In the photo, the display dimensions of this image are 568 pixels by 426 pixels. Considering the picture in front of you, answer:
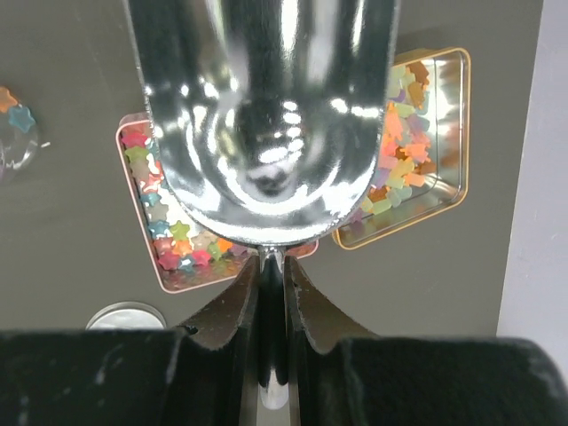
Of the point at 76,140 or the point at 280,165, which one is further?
the point at 76,140

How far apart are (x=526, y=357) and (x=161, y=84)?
0.088 meters

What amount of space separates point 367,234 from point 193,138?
352 millimetres

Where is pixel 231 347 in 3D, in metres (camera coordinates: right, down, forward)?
(-0.009, 0.023, 0.061)

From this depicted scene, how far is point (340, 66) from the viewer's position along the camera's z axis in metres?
0.084

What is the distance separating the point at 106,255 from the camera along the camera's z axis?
360 millimetres

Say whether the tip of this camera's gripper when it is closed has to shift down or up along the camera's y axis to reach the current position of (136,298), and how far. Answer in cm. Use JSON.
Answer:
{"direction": "down", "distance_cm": 7.3}

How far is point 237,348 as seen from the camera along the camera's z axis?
0.065 m

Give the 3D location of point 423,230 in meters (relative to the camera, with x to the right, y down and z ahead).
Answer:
(0.203, 0.021, 0.503)

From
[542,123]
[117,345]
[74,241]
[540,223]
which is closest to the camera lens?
[117,345]

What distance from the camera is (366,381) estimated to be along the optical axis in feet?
0.105

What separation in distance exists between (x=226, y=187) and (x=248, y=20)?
0.134 feet

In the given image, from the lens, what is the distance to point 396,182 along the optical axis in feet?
1.445

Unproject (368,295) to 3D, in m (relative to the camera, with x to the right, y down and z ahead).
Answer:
(0.126, 0.117, 0.515)

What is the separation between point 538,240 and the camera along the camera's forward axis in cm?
54.1

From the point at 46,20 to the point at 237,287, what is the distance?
0.300m

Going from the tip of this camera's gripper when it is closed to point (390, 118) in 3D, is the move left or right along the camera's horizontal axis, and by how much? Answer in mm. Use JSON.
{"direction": "right", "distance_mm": 127}

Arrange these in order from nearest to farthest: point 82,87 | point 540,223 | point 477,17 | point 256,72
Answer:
point 256,72 → point 82,87 → point 477,17 → point 540,223

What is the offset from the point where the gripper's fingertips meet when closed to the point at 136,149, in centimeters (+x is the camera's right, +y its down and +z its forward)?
(-13.3, -8.2, 17.2)

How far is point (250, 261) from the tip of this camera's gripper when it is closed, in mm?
20

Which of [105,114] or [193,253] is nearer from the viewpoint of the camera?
[105,114]

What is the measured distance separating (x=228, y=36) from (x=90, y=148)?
291mm

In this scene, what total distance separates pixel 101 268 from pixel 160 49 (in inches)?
13.32

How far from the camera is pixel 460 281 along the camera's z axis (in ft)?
1.899

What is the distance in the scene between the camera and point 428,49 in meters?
0.390

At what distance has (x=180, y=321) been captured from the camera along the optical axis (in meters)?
0.421

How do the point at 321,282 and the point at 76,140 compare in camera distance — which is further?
the point at 321,282
